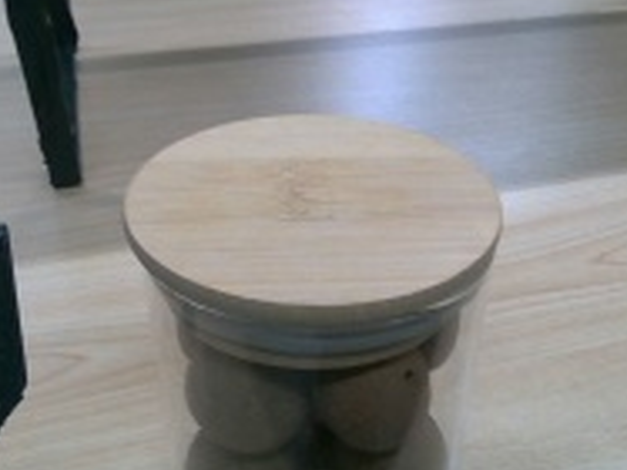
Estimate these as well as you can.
Operator: flat bamboo lid visible?
Robot: Yep
Operator: Point to any round brown balls, then give the depth in centimeters.
Robot: 253,404, 11.4 cm
